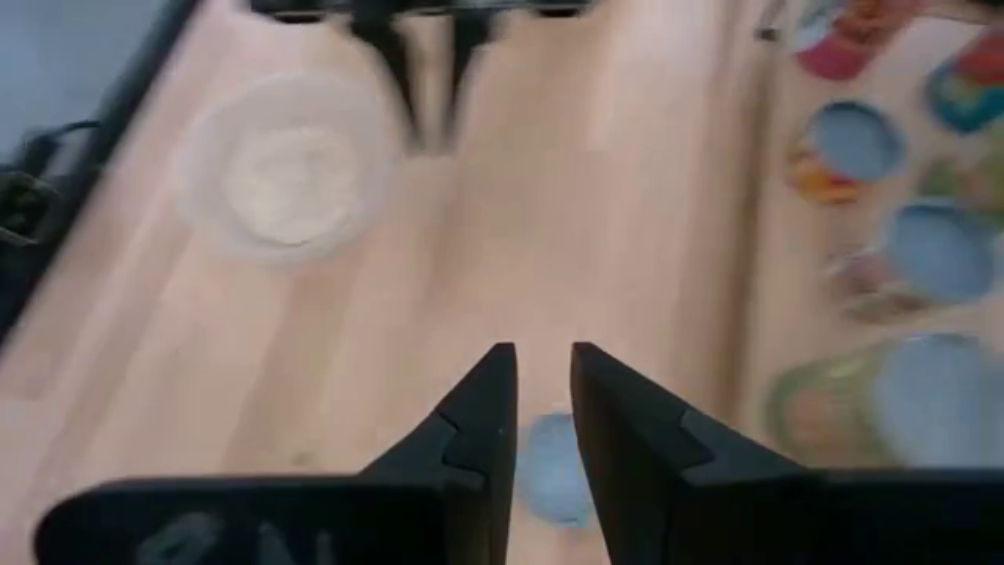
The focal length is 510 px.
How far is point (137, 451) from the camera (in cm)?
34.9
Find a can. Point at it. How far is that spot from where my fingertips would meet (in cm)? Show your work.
Where the fingertips would meet: pixel (551, 370), depth: about 10.9 cm
Can: pixel (844, 154), depth: about 33.5 cm
Forward = object depth - fingertip depth = 33.5 - 10.9 = 22.6 cm
Right of the fingertips: about 21.7 cm
Down from the fingertips: about -10.4 cm
Distance = sqrt(forward^2 + right^2 + down^2) = sqrt(22.6^2 + 21.7^2 + (-10.4)^2) = 33.0 cm
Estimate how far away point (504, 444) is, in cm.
6.6
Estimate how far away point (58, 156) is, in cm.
39.5
